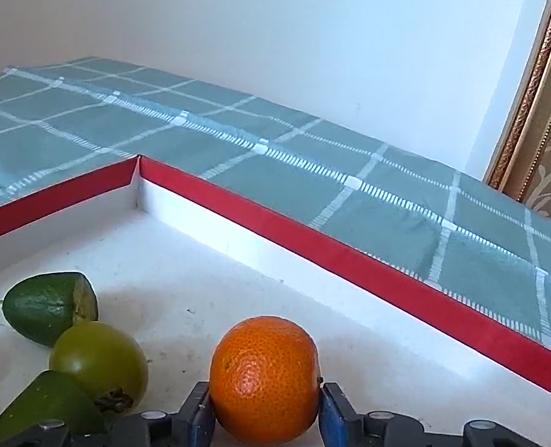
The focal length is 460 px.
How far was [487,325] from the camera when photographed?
0.204 m

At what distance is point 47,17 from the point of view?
77.9 centimetres

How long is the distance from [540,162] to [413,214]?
17.83 inches

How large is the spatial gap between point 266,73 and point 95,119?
0.433 meters

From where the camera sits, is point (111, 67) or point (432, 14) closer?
point (111, 67)

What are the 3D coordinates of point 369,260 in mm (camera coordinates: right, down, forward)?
(46, 18, 227)

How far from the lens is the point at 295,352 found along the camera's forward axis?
0.128 metres

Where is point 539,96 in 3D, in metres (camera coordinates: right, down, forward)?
(0.412, -0.211, 0.627)

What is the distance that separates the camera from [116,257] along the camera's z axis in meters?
0.235

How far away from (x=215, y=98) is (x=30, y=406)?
0.483 meters

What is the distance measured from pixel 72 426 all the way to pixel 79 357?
2.6 cm

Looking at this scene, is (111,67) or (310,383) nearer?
(310,383)

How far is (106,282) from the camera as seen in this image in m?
0.216

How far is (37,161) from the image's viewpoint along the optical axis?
0.317 m

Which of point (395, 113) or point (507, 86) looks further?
point (395, 113)

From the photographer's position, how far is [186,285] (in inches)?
8.98

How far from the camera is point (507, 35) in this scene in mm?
683

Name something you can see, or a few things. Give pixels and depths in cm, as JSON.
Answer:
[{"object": "shallow red cardboard box", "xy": [370, 267], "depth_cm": 22.6}, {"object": "round orange tangerine", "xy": [263, 379], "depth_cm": 12.1}]
